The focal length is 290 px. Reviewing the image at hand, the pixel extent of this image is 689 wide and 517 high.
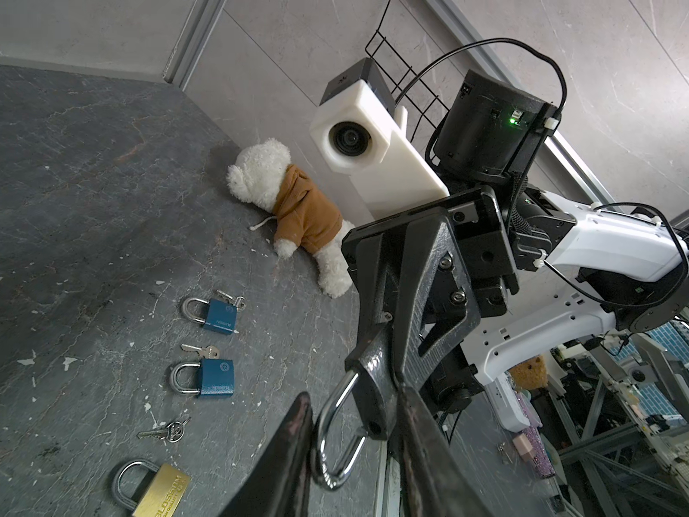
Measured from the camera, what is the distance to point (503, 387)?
747 mm

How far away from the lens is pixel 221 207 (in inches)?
20.05

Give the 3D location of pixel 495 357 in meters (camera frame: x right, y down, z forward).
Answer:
(0.222, 0.134, 0.417)

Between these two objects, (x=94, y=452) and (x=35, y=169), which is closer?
(x=94, y=452)

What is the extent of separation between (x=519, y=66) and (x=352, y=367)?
66.1 cm

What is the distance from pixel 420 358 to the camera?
0.124 meters

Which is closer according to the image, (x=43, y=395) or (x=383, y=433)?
(x=383, y=433)

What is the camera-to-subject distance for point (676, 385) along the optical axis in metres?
0.530

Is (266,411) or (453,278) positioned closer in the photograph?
(453,278)

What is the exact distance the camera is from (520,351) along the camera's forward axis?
0.407 meters

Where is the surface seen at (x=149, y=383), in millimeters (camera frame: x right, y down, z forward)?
(-186, 112, 292)

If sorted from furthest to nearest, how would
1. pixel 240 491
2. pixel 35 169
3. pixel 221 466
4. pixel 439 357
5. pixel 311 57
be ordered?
pixel 311 57
pixel 35 169
pixel 221 466
pixel 439 357
pixel 240 491

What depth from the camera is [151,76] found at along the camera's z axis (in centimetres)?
62.7

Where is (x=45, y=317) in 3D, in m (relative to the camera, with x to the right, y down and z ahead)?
(-0.262, 0.048, 0.269)

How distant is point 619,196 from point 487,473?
593 millimetres

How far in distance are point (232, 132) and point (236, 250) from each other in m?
0.393

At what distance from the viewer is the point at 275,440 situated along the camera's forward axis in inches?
2.81

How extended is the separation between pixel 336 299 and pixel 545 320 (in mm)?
347

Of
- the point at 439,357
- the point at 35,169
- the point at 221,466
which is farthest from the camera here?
the point at 35,169

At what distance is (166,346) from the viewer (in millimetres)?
322

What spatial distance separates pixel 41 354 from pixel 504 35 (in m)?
0.770

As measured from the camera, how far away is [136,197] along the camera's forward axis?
405 millimetres

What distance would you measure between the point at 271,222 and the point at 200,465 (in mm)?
390
